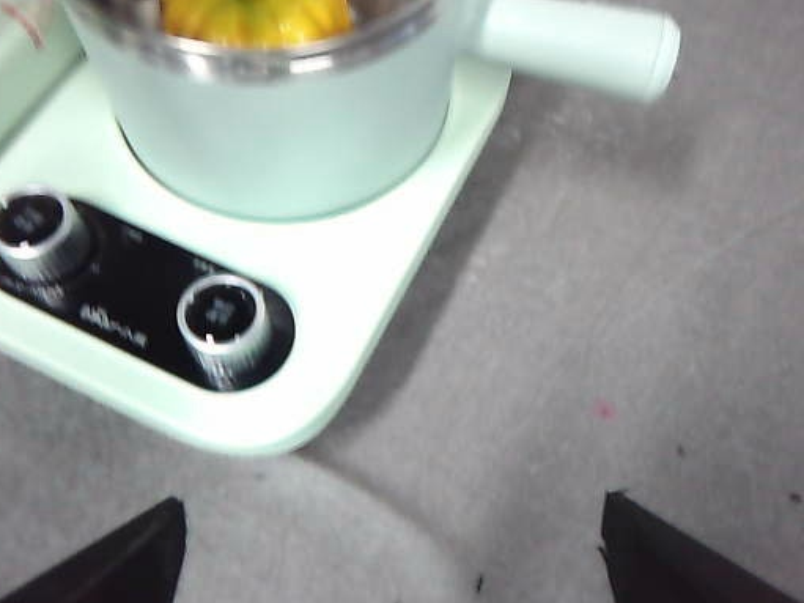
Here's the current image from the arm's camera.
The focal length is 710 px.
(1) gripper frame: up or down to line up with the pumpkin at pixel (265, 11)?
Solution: up
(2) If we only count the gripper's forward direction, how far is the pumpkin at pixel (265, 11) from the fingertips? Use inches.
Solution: about 8.4 inches
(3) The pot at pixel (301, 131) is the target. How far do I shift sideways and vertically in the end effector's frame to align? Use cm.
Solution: 3.3 centimeters to the left; 5.3 centimeters up
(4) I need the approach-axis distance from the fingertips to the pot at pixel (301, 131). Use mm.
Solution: about 162 millimeters
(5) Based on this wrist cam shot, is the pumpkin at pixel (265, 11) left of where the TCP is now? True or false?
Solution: true
